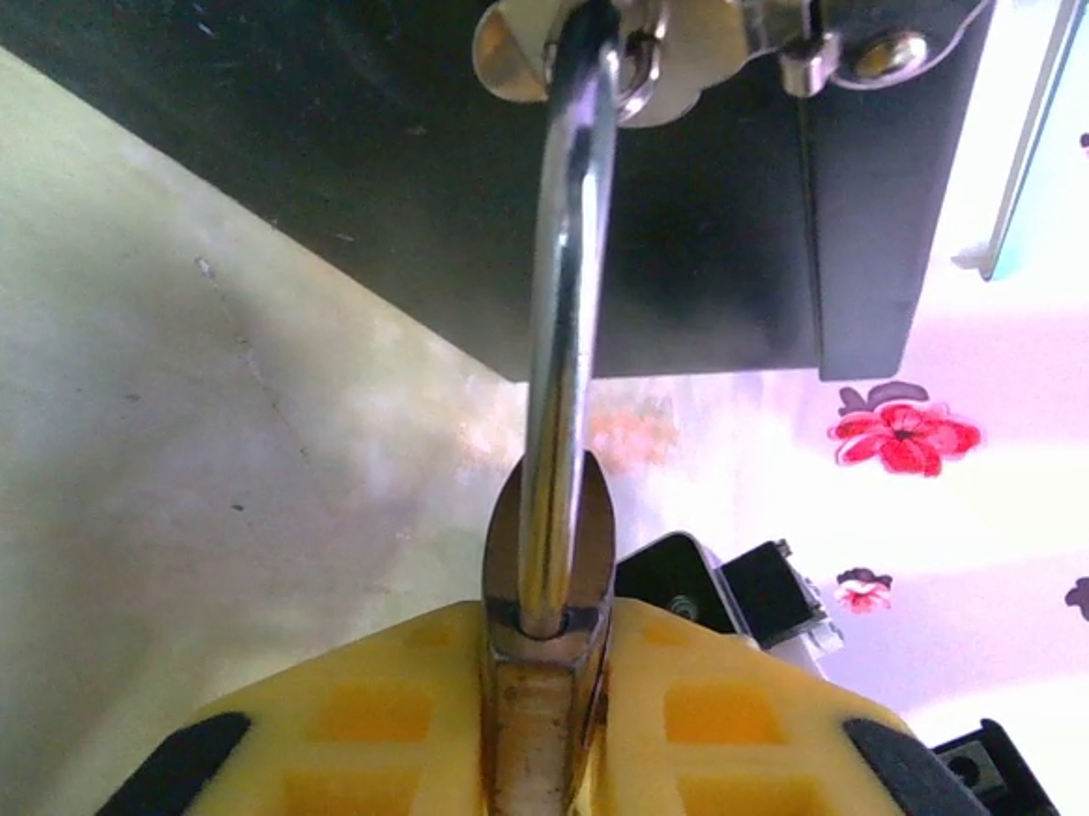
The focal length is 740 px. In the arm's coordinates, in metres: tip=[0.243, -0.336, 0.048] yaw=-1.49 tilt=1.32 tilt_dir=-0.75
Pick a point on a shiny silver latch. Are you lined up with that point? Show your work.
Shiny silver latch: pixel (871, 0)
Going straight down, the gripper lands at: (306, 583)
Error right in the image ≈ -0.040 m (measured parallel to the ground, though from here the point appears right of the landing spot)
Error up in the image ≈ 0.048 m
Image right, in the arm's axes = (cos(yaw), sin(yaw)) = (cos(-1.49), sin(-1.49)) = (0.081, -0.997)
Image up, in the arm's axes = (-sin(yaw), cos(yaw)) = (0.997, 0.081)
Move = error right × image right + error up × image up = -0.040 × (0.081, -0.997) + 0.048 × (0.997, 0.081) = (0.045, 0.044) m
New position = tip + move = (0.243, -0.336) + (0.045, 0.044) = (0.288, -0.292) m
Distance to move = √(0.045² + 0.044²) = 0.063 m
Lined up (within 0.02 m)? 0.063 ≥ 0.02, so no
